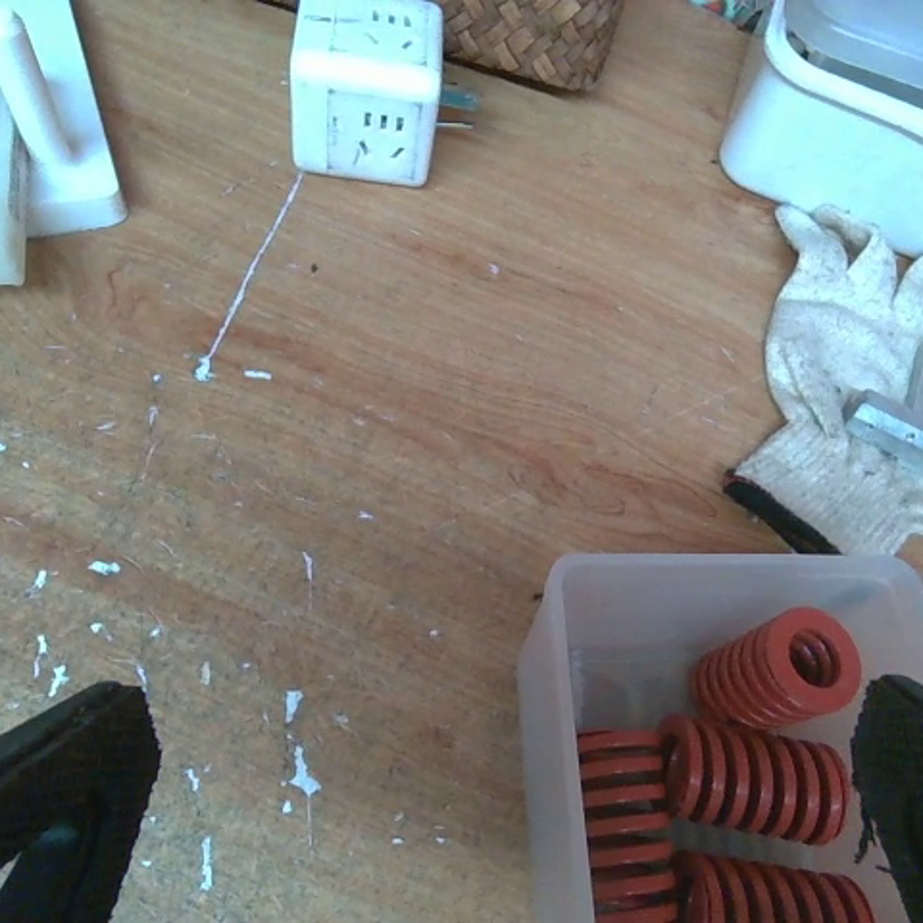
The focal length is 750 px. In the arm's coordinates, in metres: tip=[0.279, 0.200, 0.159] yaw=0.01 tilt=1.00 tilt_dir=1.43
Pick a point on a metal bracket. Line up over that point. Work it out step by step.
Metal bracket: at (916, 431)
Where the gripper would land: (401, 805)
Gap right in the image ≈ 0.194 m
Gap up in the image ≈ 0.139 m
Image right, in the arm's axes = (cos(yaw), sin(yaw)) = (cos(0.01), sin(0.01)) = (1.000, 0.010)
Image up, in the arm's axes = (-sin(yaw), cos(yaw)) = (-0.010, 1.000)
Move = gap right × image right + gap up × image up = 0.194 × (1.000, 0.010) + 0.139 × (-0.010, 1.000) = (0.193, 0.141) m
Goal = tip + move = (0.279, 0.200) + (0.193, 0.141) = (0.472, 0.341) m
Distance to move = √(0.193² + 0.141²) = 0.239 m
Lined up before the move (within 0.02 m)? 0.239 ≥ 0.02, so no
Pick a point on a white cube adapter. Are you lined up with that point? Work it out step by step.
White cube adapter: at (364, 56)
Where the gripper would land: (401, 805)
Gap right in the image ≈ -0.038 m
Gap up in the image ≈ 0.252 m
Image right, in the arm's axes = (cos(yaw), sin(yaw)) = (cos(0.01), sin(0.01)) = (1.000, 0.010)
Image up, in the arm's axes = (-sin(yaw), cos(yaw)) = (-0.010, 1.000)
Move = gap right × image right + gap up × image up = -0.038 × (1.000, 0.010) + 0.252 × (-0.010, 1.000) = (-0.041, 0.252) m
Goal = tip + move = (0.279, 0.200) + (-0.041, 0.252) = (0.238, 0.452) m
Distance to move = √((-0.041)² + 0.252²) = 0.255 m
Lined up (within 0.02 m)? 0.255 ≥ 0.02, so no
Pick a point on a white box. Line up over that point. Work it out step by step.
White box: at (814, 139)
Where the gripper would land: (401, 805)
Gap right in the image ≈ 0.164 m
Gap up in the image ≈ 0.276 m
Image right, in the arm's axes = (cos(yaw), sin(yaw)) = (cos(0.01), sin(0.01)) = (1.000, 0.010)
Image up, in the arm's axes = (-sin(yaw), cos(yaw)) = (-0.010, 1.000)
Move = gap right × image right + gap up × image up = 0.164 × (1.000, 0.010) + 0.276 × (-0.010, 1.000) = (0.161, 0.278) m
Goal = tip + move = (0.279, 0.200) + (0.161, 0.278) = (0.440, 0.478) m
Distance to move = √(0.161² + 0.278²) = 0.321 m
Lined up before the move (within 0.02 m)? 0.321 ≥ 0.02, so no
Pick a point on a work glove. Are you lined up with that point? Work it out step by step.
Work glove: at (847, 327)
Where the gripper would land: (401, 805)
Gap right in the image ≈ 0.188 m
Gap up in the image ≈ 0.201 m
Image right, in the arm's axes = (cos(yaw), sin(yaw)) = (cos(0.01), sin(0.01)) = (1.000, 0.010)
Image up, in the arm's axes = (-sin(yaw), cos(yaw)) = (-0.010, 1.000)
Move = gap right × image right + gap up × image up = 0.188 × (1.000, 0.010) + 0.201 × (-0.010, 1.000) = (0.186, 0.203) m
Goal = tip + move = (0.279, 0.200) + (0.186, 0.203) = (0.465, 0.403) m
Distance to move = √(0.186² + 0.203²) = 0.275 m
Lined up (within 0.02 m)? 0.275 ≥ 0.02, so no
